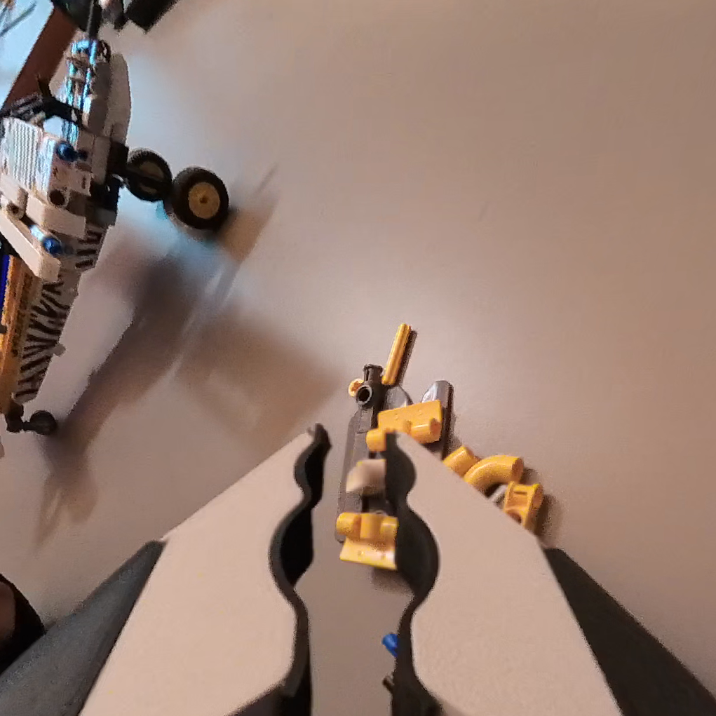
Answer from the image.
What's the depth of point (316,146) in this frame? approx. 12.4 in
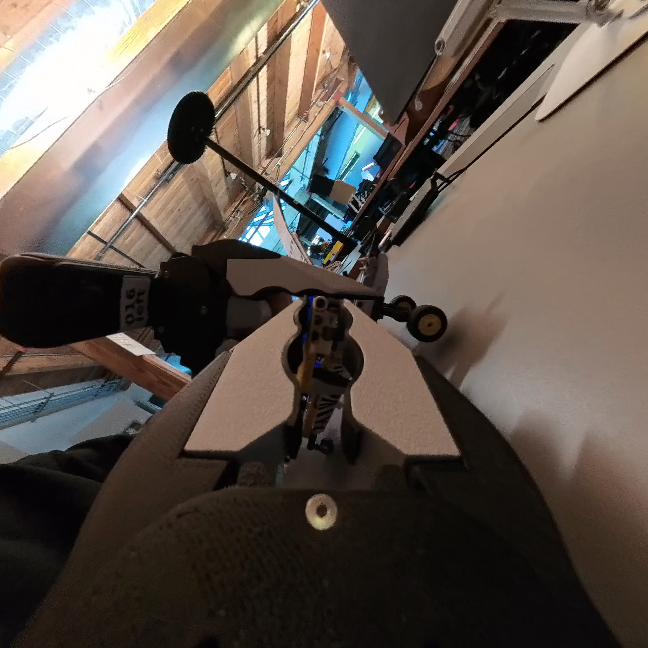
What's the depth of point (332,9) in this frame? approx. 15.7 in
